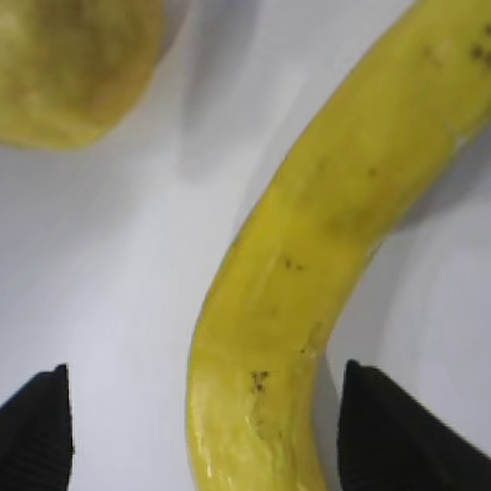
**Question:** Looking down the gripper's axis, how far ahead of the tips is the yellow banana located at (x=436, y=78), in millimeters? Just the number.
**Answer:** 37

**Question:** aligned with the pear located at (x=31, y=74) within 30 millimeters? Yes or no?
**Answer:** No

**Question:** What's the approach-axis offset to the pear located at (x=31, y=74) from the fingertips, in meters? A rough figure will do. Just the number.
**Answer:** 0.04

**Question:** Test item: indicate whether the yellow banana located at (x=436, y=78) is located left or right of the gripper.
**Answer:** right

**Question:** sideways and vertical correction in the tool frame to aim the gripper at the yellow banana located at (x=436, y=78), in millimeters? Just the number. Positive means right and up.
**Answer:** [51, 57]

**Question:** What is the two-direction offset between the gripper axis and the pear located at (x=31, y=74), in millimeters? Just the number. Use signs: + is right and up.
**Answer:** [-37, 58]

